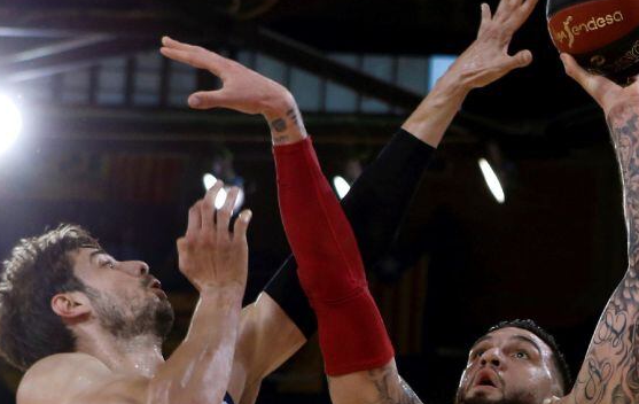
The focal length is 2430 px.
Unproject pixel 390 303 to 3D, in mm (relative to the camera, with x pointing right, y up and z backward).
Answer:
(612, -874, -20914)

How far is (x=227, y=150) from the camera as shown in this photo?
17.2 m

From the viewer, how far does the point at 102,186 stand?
23080 mm

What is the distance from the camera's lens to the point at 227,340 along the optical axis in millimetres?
5411

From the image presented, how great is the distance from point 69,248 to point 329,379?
894mm

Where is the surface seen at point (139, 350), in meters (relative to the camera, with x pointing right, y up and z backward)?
(-0.44, -0.36, -5.97)

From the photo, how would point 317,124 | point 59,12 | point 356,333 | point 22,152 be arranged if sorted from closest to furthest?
1. point 356,333
2. point 59,12
3. point 317,124
4. point 22,152

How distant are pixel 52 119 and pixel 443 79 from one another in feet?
36.2

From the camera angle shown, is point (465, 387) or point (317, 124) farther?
point (317, 124)

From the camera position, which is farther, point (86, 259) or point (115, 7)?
point (115, 7)

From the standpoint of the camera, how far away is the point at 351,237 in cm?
630

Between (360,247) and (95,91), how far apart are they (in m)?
17.8

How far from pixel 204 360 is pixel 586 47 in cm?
161

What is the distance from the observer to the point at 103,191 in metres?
23.0

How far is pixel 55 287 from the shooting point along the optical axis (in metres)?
5.99

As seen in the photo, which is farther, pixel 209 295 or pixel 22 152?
pixel 22 152

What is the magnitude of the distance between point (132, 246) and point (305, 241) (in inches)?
600

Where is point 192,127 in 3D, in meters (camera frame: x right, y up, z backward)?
(-0.92, 0.53, -17.58)

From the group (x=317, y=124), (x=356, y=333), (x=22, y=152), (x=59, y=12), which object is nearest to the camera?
(x=356, y=333)

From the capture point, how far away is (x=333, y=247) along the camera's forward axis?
20.2 ft

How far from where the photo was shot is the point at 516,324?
706 cm

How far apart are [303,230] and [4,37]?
51.9ft

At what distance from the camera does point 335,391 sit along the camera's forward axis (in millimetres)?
6678
